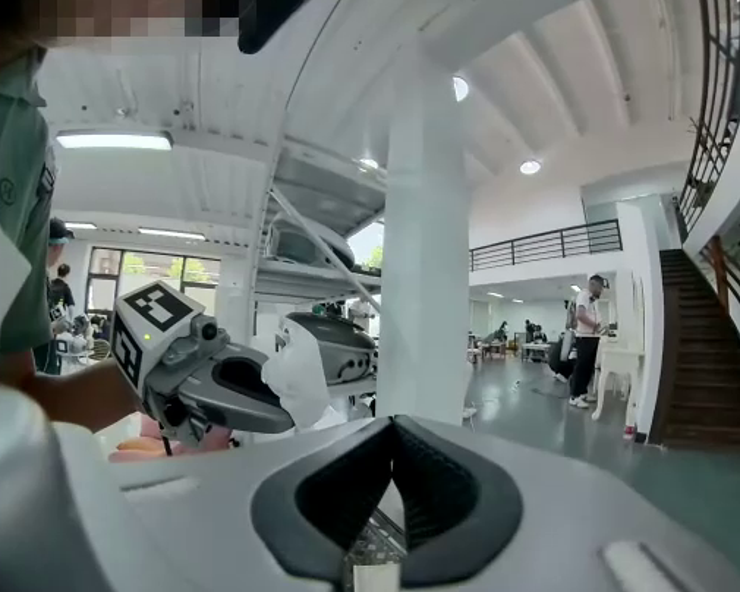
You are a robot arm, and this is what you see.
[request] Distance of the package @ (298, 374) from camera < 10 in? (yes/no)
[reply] yes
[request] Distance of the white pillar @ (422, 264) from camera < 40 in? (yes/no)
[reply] yes
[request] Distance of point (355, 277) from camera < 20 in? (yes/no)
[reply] no
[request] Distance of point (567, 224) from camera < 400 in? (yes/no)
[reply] yes
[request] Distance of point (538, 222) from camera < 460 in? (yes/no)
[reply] yes
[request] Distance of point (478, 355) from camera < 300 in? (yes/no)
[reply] yes
